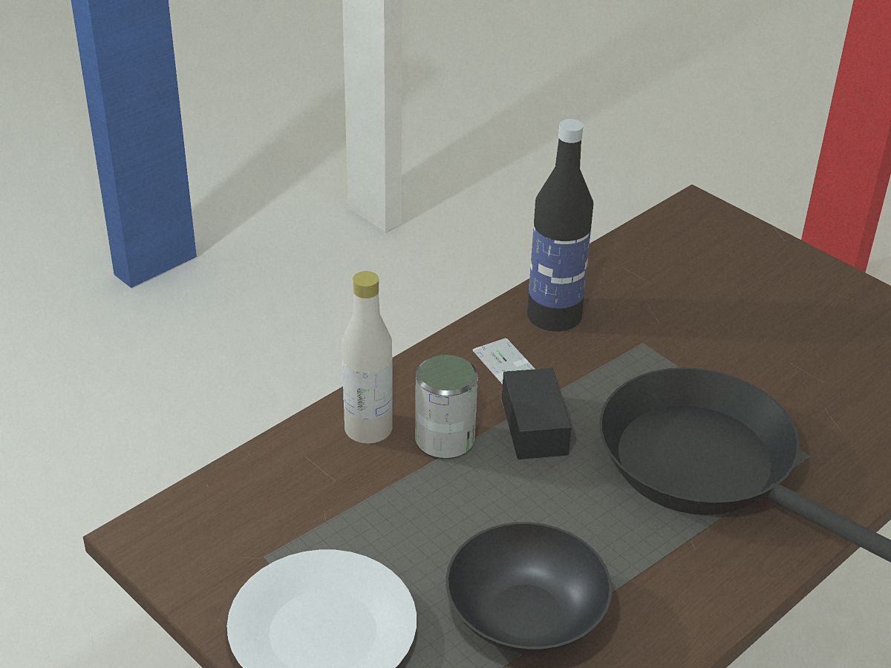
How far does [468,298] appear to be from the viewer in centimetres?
302.2

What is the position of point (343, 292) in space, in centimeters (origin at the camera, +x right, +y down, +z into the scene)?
(-22.1, -9.1, 303.1)

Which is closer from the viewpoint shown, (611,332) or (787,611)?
(787,611)

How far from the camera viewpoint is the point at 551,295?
73.91 inches

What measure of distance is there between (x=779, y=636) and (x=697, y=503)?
81.7 centimetres

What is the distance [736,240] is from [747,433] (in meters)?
0.437

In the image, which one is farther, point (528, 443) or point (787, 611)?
point (528, 443)

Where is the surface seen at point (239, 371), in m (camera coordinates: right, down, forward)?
(-0.414, 0.075, 2.817)

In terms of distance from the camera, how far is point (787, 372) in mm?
1855

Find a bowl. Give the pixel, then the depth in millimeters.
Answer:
[529,586], 1550 millimeters

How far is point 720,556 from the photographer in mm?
1598

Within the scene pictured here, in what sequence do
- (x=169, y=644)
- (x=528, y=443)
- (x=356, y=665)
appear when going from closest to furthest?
(x=356, y=665) → (x=528, y=443) → (x=169, y=644)

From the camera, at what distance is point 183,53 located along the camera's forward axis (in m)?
3.871

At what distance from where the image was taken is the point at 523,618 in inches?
59.62

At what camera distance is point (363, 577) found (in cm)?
154.3

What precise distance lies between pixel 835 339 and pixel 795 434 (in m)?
0.271

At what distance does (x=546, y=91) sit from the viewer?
3.744 metres

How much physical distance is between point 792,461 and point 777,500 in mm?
66
